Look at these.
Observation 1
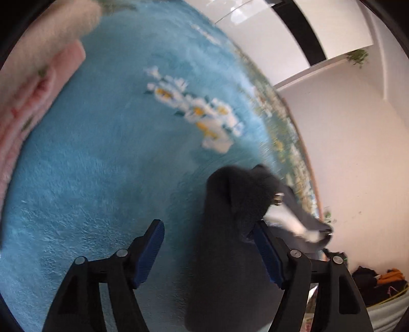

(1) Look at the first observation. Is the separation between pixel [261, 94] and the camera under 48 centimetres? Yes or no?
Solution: no
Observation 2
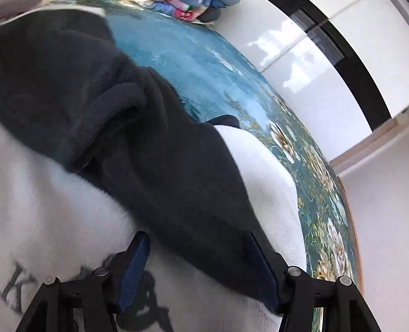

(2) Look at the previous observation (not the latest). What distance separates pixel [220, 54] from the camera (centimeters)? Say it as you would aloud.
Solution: forty-six centimetres
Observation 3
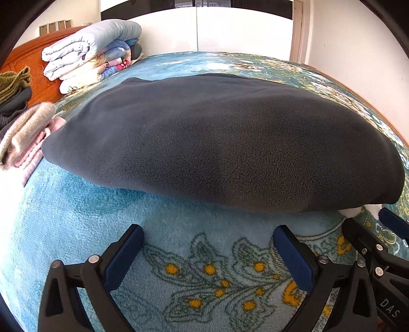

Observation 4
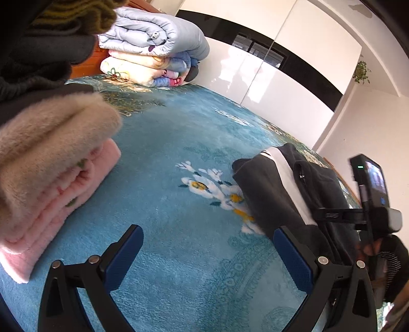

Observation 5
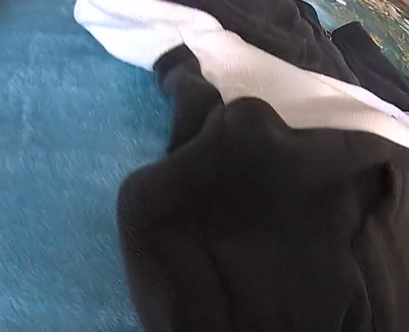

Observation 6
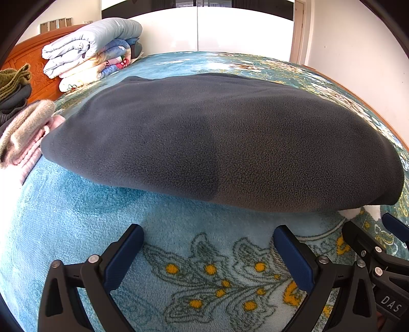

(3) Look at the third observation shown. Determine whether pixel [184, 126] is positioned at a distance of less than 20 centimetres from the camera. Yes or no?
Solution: yes
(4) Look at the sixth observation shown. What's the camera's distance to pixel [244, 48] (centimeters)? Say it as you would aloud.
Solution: one hundred seventeen centimetres
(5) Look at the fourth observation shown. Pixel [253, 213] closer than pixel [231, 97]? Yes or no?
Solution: yes
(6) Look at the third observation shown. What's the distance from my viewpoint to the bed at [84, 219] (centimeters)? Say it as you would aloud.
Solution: eleven centimetres
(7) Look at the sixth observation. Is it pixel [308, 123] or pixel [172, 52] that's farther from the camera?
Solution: pixel [172, 52]
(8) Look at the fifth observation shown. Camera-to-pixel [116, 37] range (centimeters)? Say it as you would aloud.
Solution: twenty-two centimetres
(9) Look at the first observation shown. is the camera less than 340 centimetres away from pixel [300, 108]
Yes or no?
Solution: yes
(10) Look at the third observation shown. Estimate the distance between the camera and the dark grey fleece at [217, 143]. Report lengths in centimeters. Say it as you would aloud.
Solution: ten centimetres
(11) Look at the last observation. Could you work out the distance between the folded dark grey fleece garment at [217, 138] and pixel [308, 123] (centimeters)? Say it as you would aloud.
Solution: seven centimetres
